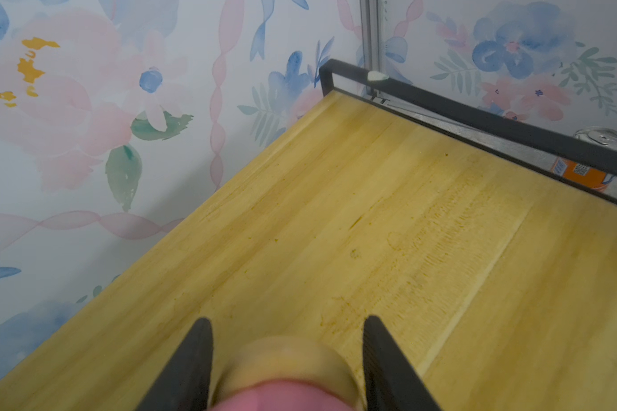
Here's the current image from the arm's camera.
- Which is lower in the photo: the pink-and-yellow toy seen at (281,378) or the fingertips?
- the pink-and-yellow toy seen at (281,378)
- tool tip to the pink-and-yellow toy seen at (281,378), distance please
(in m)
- roughly 0.016m
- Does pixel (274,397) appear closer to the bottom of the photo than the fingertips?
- yes
